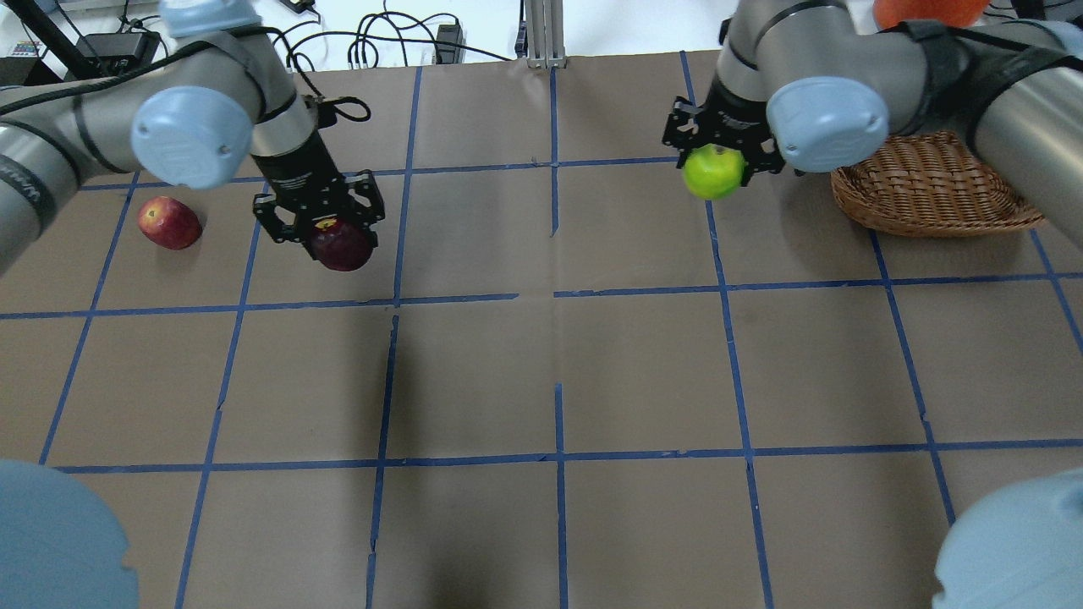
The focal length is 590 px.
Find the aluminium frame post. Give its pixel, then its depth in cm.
(545, 19), 97.4 cm
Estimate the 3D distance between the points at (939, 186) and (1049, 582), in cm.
30.1
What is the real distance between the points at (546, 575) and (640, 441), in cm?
20.6
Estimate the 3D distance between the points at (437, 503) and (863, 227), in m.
0.739
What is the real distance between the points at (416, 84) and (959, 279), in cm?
93.8
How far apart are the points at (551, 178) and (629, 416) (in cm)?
41.3
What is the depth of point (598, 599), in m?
0.713
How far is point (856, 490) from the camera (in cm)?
74.9
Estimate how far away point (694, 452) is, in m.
0.778
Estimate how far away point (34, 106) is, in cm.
45.2
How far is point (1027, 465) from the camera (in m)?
0.750
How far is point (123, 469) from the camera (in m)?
0.808
